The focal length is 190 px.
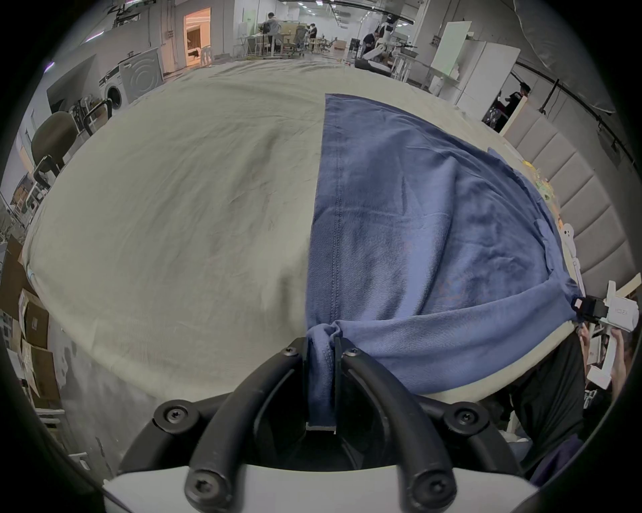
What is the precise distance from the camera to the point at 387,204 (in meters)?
0.171

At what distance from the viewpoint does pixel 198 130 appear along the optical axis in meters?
0.188

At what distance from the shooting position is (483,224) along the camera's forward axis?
17.7cm

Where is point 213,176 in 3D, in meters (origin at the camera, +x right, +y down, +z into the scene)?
(-0.106, -0.080, 0.158)

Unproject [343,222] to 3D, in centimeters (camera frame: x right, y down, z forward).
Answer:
(1.9, -2.9, 15.5)

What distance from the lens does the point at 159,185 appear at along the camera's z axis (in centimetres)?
14.2

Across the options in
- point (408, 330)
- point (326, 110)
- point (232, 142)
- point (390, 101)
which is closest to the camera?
point (408, 330)

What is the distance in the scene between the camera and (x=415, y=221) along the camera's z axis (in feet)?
0.547

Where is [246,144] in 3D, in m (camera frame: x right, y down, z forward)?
(-0.083, -0.127, 0.178)

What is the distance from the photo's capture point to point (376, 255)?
0.151 metres

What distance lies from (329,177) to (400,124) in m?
0.180

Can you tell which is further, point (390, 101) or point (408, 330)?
point (390, 101)

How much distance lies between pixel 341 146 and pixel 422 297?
0.584 feet

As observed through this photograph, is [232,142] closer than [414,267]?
No

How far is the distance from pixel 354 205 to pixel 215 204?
0.124 meters

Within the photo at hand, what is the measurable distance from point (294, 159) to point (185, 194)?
0.118 m

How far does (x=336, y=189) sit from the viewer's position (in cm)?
16.5

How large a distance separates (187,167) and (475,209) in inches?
13.61

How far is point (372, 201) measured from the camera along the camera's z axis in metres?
0.169

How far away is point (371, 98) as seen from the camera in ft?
1.011

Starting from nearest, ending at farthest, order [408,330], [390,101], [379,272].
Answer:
1. [408,330]
2. [379,272]
3. [390,101]

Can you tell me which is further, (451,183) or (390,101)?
(390,101)

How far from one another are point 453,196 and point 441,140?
5.60 inches
